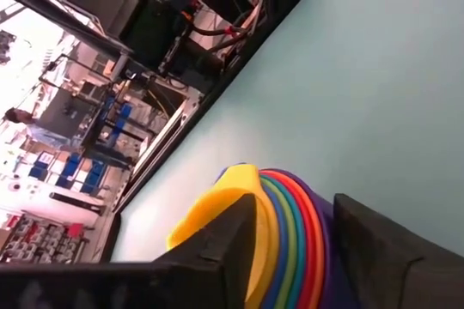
How far to the side of the end effector does the coloured rims @ <289, 236> lie?
Answer: left by 0.4 cm
In the tool frame, what's the up-or-down component of the offset to the coloured rims @ <289, 236> from the tool axis?
Answer: down by 0.2 cm
the depth at the coloured rims @ <289, 236>?
Answer: around 9.4 cm
